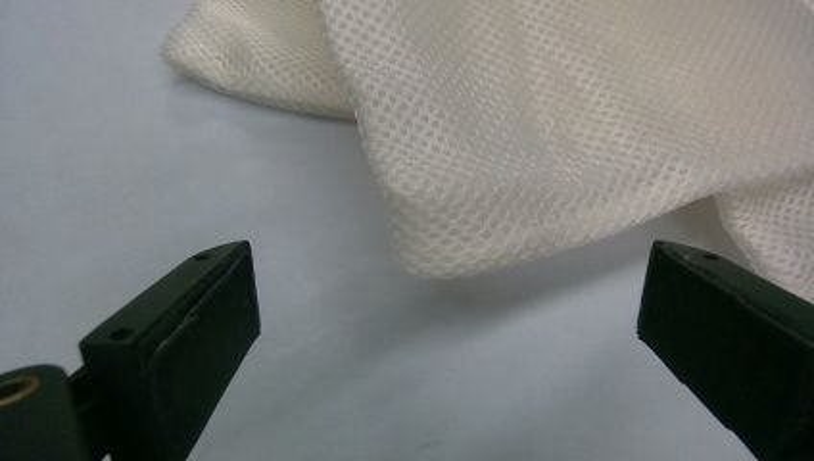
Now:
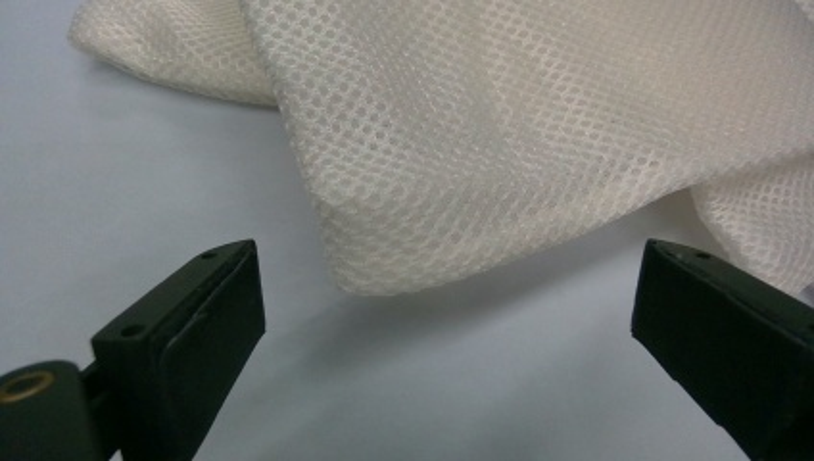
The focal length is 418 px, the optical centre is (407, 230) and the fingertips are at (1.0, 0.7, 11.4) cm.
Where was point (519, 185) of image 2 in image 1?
[561, 186]
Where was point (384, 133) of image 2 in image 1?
[444, 137]
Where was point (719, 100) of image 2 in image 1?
[744, 116]
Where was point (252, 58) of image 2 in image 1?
[317, 74]
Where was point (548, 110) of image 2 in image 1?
[585, 122]
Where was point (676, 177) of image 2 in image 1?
[704, 183]
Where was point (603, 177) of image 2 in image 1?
[636, 182]
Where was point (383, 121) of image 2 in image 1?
[443, 127]
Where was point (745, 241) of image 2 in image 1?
[766, 249]
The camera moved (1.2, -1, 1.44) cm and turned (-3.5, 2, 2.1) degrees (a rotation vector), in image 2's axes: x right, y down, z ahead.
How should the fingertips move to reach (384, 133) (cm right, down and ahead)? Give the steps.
In image 1: (444, 137)
Lens distortion: small
With the camera's turn undone = (444, 137) rotated by (3.5, -2, -2.1) degrees = (426, 109)
Shift in x = 426 - 384 = 42 px
Pixels from centre = 426 - 407 = 19 px
Depth = (focal length · move right - pixels from centre · move ahead) / shift = (418 · 1.2 - 19 · 1.44) / 42 = (501.6 - 27.36) / 42 = 474.24 / 42 = 11.3 cm
Right of the camera = (x - centre x) · depth / focal length = (384 - 407) · 11.3 / 418 = -0.6 cm
Down from the camera = (y - centre y) · depth / focal length = (133 - 230) · 11.3 / 418 = -2.6 cm
From the fingertips = (right, down, depth) - fingertips = (-0.6, -2.6, 11.3) - (1.0, 0.7, 11.4) = (-1.6, -3.3, -0.1) cm
Between the fingers? no
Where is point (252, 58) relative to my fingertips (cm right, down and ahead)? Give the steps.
In image 1: (317, 74)
Lens distortion: small
With the camera's turn undone = (317, 74) rotated by (3.5, -2, -2.1) degrees = (293, 47)
Shift in x = 293 - 252 = 41 px
Pixels from centre = 293 - 407 = -114 px
Depth = (focal length · move right - pixels from centre · move ahead) / shift = (418 · 1.2 - (-114) · 1.44) / 41 = (501.6 - (-164.16)) / 41 = 665.76 / 41 = 16.2 cm
Right of the camera = (x - centre x) · depth / focal length = (252 - 407) · 16.2 / 418 = -6.0 cm
Down from the camera = (y - centre y) · depth / focal length = (58 - 230) · 16.2 / 418 = -6.7 cm
From the fingertips = (right, down, depth) - fingertips = (-6.0, -6.7, 16.2) - (1.0, 0.7, 11.4) = (-7.0, -7.4, 4.8) cm
Between the fingers? no
